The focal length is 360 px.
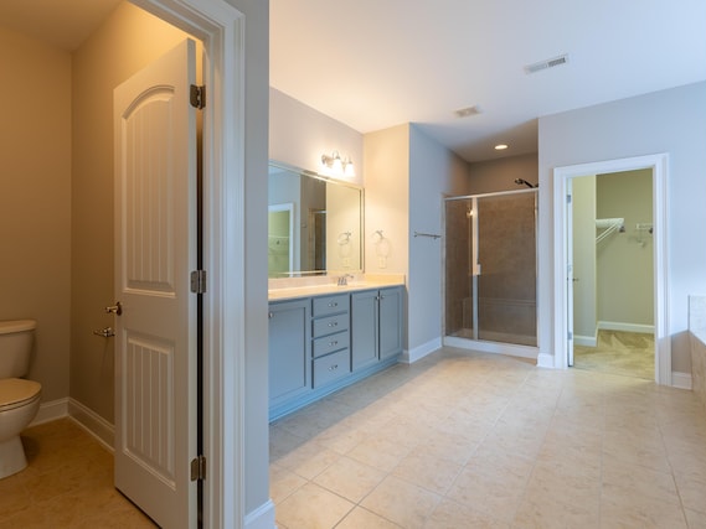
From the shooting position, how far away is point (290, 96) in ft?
10.3

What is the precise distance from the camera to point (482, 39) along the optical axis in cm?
240

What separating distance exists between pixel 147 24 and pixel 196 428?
1921 millimetres

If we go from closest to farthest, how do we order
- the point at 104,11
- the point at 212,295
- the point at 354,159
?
the point at 212,295 → the point at 104,11 → the point at 354,159

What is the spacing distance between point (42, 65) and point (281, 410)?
9.19ft

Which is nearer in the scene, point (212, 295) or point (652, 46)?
point (212, 295)

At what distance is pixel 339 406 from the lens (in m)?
2.69

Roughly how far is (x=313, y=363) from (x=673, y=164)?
340 cm

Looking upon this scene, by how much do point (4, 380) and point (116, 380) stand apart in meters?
0.85

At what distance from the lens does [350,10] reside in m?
2.09

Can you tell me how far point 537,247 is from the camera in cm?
382

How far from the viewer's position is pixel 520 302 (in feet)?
14.5

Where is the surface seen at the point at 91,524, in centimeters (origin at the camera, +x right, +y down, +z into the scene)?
(-110, 110, 146)

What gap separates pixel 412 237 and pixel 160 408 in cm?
296

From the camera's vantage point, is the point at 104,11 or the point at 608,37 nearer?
the point at 104,11

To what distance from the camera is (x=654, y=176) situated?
323cm

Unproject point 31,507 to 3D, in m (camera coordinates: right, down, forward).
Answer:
(-1.44, 1.09, 1.55)

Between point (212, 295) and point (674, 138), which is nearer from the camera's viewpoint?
point (212, 295)

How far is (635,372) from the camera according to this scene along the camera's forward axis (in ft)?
11.7

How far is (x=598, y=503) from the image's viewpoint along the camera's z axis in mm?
1672

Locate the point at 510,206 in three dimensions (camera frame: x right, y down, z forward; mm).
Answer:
(1850, -686, 4338)

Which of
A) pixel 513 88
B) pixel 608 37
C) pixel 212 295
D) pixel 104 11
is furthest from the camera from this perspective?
pixel 513 88

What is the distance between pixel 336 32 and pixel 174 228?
1732mm
